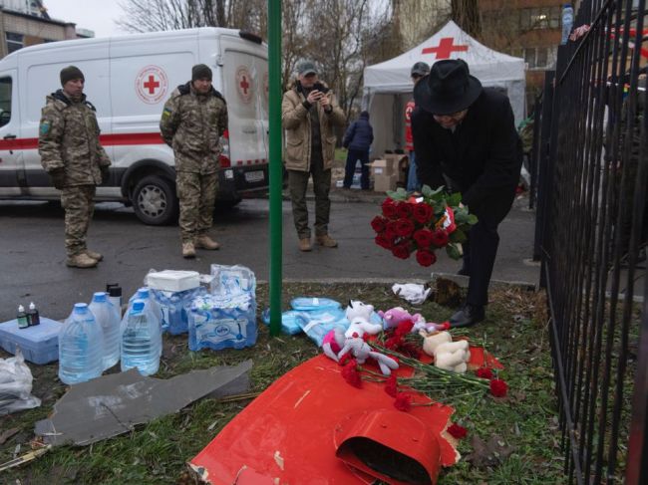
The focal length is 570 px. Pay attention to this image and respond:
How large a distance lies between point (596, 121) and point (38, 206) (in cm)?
1065

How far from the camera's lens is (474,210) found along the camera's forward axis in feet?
12.4

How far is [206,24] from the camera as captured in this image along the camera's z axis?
17.7m

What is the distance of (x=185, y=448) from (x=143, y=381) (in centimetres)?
53

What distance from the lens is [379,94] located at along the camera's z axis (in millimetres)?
14062

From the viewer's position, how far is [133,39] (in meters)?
7.80

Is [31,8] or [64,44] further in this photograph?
[31,8]

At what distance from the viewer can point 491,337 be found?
3.62 metres

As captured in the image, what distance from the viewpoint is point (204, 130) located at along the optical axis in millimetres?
6047

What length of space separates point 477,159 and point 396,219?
36.1 inches

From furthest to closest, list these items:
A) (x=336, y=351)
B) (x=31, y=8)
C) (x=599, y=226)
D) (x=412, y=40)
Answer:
1. (x=31, y=8)
2. (x=412, y=40)
3. (x=336, y=351)
4. (x=599, y=226)

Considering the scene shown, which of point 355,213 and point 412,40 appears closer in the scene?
point 355,213

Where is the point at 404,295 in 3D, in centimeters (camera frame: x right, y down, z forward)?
(61, 40, 432)

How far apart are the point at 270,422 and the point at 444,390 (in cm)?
91

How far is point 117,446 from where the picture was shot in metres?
2.38

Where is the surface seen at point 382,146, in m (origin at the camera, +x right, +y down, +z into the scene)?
(1.52, -2.50, 14.92)

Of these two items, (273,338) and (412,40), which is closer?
(273,338)

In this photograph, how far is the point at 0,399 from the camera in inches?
105

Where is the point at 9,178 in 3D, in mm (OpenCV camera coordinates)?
(-4899, -994, 8906)

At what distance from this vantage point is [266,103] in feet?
27.9

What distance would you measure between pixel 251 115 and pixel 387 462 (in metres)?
6.60

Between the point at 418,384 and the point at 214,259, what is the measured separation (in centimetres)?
371

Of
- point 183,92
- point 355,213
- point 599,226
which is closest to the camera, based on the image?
point 599,226
